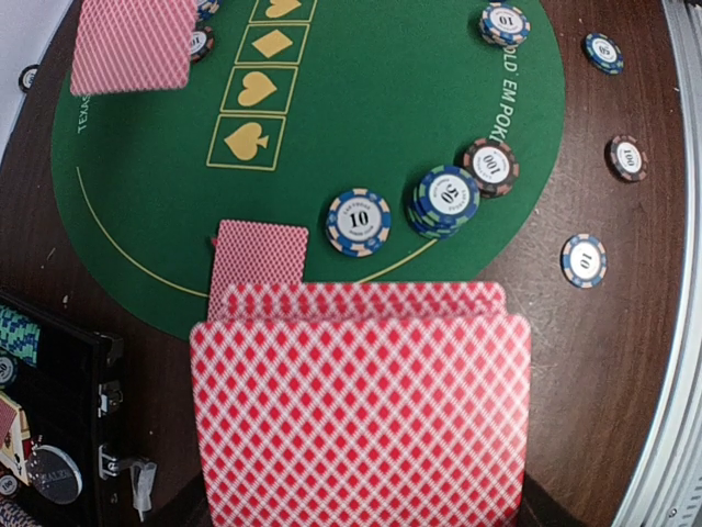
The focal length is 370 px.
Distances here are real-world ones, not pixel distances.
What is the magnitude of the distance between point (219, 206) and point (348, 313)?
0.211m

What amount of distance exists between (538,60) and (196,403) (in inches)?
12.75

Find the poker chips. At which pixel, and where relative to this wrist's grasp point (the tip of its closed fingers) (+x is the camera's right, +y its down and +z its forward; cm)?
(359, 222), offset (-0.2, -8.6, 14.0)

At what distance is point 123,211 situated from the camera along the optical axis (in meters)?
0.256

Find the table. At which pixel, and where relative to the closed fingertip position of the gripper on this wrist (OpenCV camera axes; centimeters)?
[581, 362], offset (16.5, 1.3, 14.5)

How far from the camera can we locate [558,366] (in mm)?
239

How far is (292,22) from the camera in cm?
25.6

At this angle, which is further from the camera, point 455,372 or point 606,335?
point 606,335

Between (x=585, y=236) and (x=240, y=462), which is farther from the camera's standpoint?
(x=585, y=236)

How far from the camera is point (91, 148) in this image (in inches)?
10.25

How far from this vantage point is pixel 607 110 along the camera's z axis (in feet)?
0.799

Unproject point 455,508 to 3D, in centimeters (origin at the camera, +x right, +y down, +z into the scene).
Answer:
(1.8, 4.5, 6.0)

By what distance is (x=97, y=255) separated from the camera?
25.6 cm

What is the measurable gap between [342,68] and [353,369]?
0.845 feet

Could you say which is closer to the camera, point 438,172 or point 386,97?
point 438,172

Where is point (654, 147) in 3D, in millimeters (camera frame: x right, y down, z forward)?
(258, -111, 240)

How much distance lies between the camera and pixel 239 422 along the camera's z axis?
61 millimetres

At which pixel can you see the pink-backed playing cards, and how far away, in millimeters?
(362, 417), 61 millimeters

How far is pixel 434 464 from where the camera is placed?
61mm

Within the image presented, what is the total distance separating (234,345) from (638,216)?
1.021 feet

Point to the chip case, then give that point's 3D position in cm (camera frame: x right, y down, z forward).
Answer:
(60, 384), at (-24.6, 9.0, 22.5)

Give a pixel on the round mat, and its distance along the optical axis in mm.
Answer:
(362, 121), 249 mm
